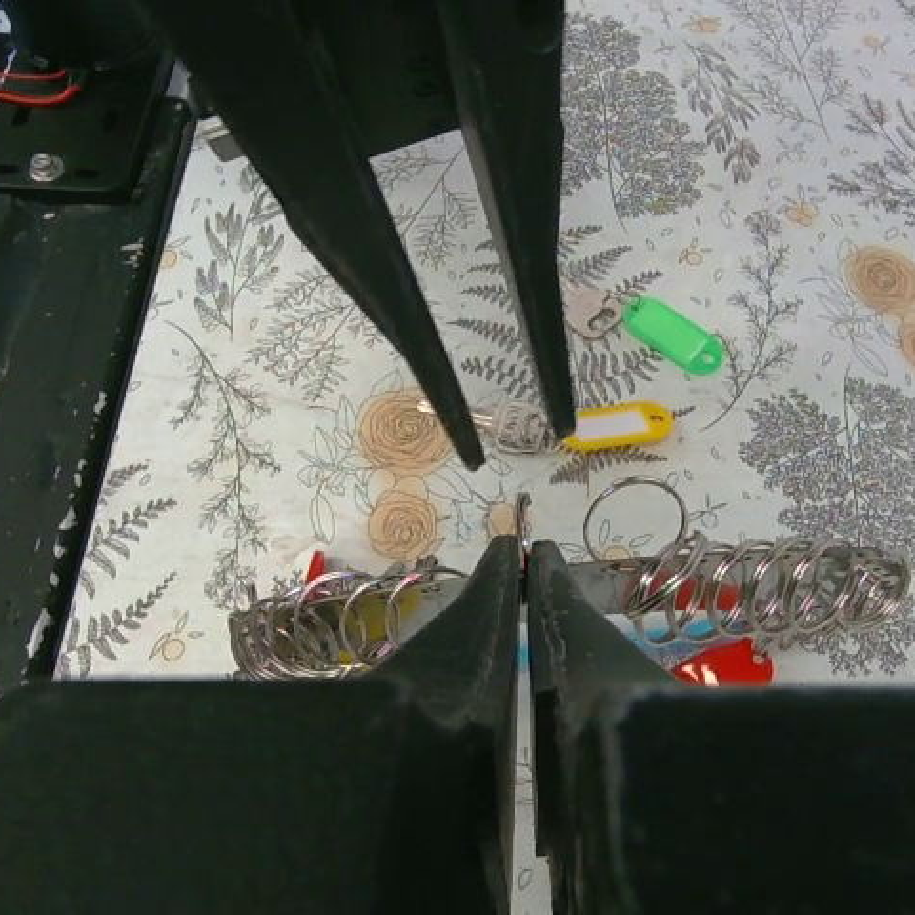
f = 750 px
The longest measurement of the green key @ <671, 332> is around 0.048 m.
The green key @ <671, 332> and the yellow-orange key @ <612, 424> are 0.056 m apart.
